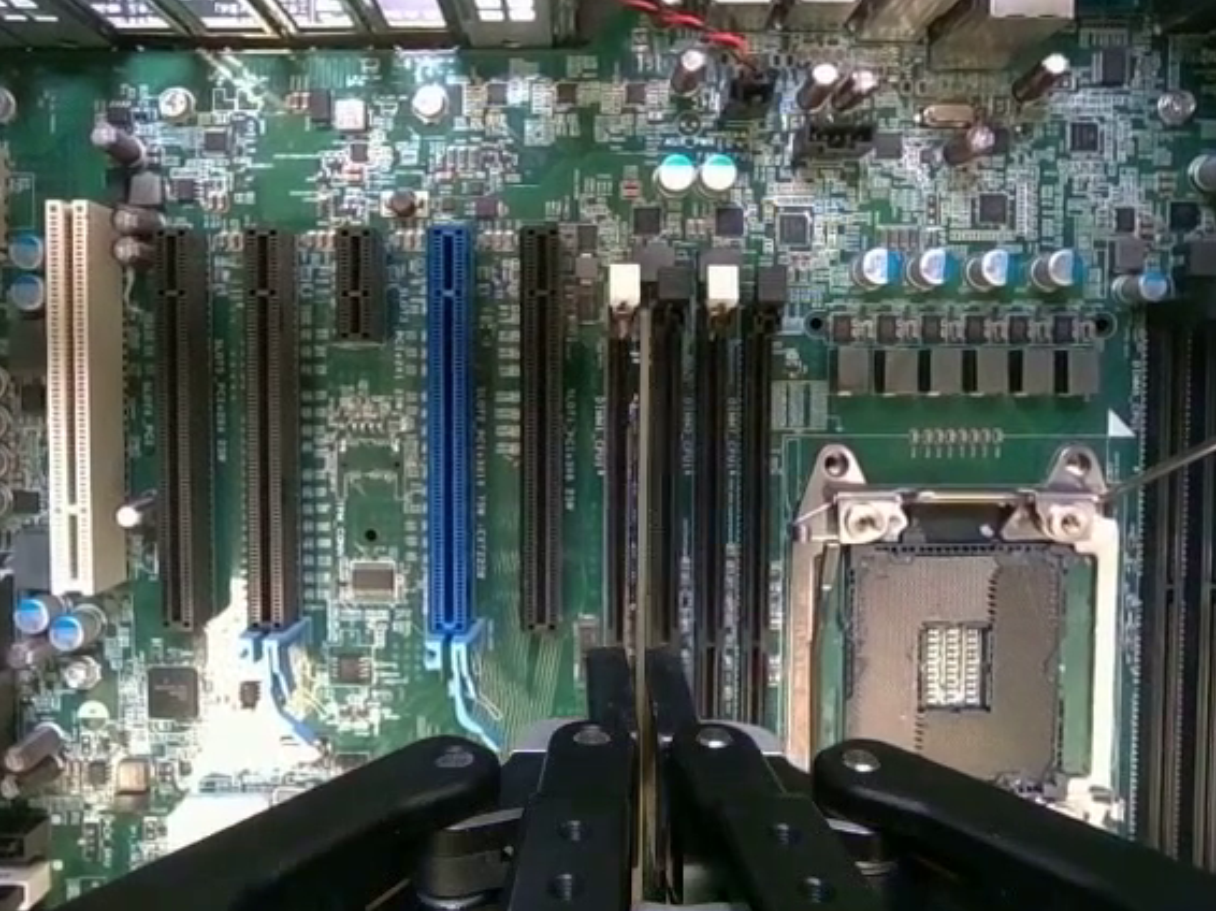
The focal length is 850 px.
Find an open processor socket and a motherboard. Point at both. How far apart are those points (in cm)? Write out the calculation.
Open processor socket: at (952, 656), depth ~ 19.6 cm
Motherboard: at (381, 538), depth ~ 19.7 cm
Gap across the image ~ 13.6 cm
Depth gap = 19.7 - 19.6 = 0.1 cm
Distance = sqrt(gap across the image**2 + depth gap**2) = sqrt(13.6**2 + 0.1**2) = 13.6 cm
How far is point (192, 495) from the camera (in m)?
0.19
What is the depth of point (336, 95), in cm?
19.4
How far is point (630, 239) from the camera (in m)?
0.20
